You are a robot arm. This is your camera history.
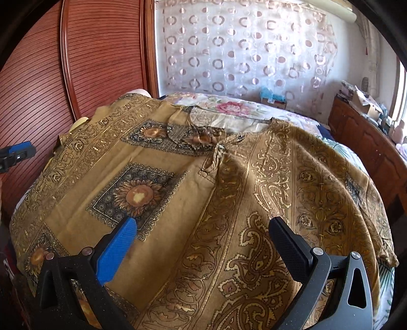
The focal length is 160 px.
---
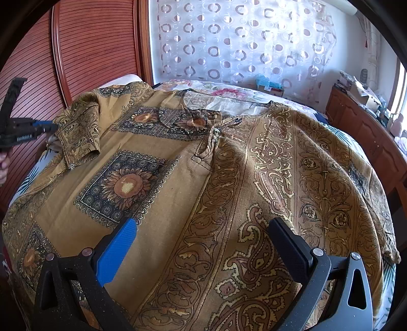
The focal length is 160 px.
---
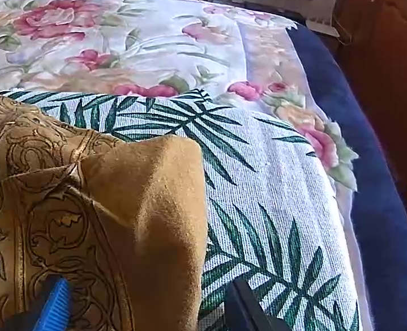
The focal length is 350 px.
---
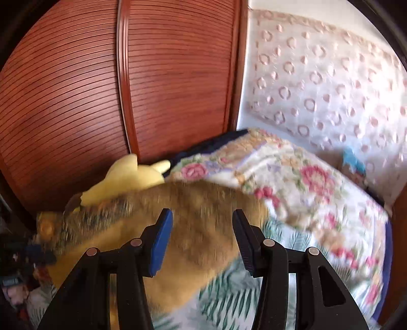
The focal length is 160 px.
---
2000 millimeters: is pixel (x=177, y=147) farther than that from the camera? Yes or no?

no

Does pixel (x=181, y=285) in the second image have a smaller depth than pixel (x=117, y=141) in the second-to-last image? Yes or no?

yes

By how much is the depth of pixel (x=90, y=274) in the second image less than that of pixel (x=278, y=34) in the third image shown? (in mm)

999 millimeters

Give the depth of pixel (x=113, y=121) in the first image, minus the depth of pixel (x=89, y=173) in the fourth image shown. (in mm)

-328 millimeters

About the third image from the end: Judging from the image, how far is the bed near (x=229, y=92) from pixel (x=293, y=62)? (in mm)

1094 millimeters

